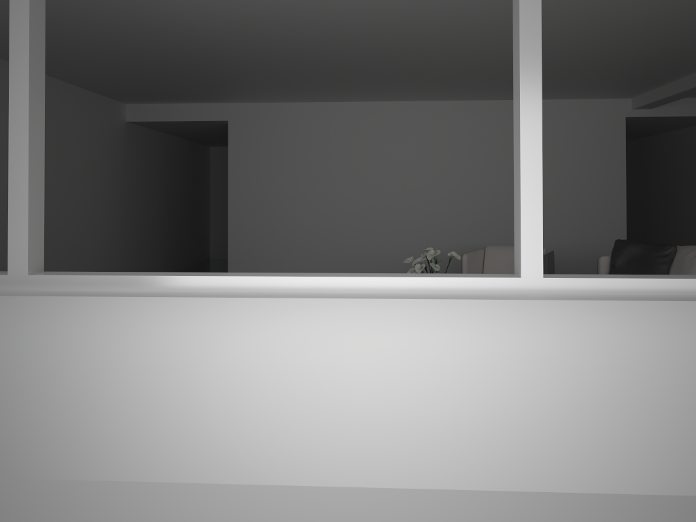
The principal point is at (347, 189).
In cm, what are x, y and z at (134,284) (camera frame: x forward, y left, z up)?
(228, 81, -36)

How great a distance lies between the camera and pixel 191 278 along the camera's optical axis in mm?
2265

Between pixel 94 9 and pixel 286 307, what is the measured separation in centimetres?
269

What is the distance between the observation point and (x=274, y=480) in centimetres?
255

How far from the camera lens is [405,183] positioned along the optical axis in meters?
7.89

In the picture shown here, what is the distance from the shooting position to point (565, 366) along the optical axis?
2.49m

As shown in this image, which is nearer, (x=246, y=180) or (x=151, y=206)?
(x=246, y=180)

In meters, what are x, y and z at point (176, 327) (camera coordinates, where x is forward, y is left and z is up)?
(2.59, 0.74, -0.60)

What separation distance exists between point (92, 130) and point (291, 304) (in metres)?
5.54

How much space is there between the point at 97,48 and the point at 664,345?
4.71 metres

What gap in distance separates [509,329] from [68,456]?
198 cm

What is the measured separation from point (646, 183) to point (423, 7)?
25.9 feet

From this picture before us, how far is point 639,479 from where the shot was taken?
247 cm

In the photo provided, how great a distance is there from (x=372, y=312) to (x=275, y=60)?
11.6 feet

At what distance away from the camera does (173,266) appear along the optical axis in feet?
32.7

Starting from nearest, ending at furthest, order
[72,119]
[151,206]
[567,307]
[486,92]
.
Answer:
[567,307] → [72,119] → [486,92] → [151,206]

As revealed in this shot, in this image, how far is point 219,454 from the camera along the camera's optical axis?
2.57 m

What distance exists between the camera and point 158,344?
259 centimetres

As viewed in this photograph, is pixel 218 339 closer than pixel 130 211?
Yes

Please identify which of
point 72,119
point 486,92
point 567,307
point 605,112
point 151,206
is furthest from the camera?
point 151,206

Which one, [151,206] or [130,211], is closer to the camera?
[130,211]

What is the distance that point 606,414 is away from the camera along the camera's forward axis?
2478 mm

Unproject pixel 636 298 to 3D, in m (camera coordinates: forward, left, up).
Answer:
(2.10, -1.01, -0.38)
